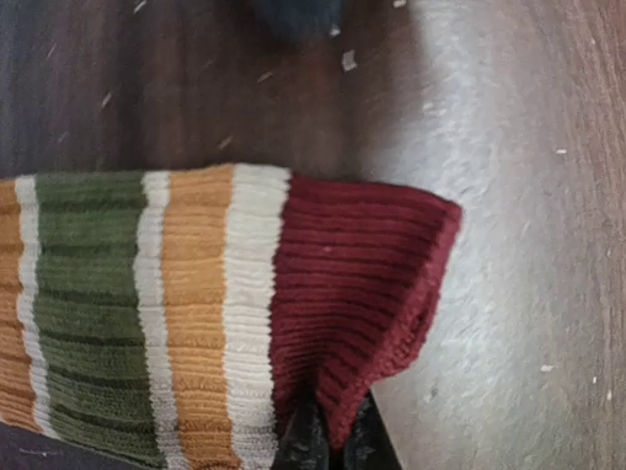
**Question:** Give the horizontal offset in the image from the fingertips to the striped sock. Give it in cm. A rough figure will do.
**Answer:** left: 4

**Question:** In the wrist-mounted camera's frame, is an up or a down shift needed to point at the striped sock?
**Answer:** up

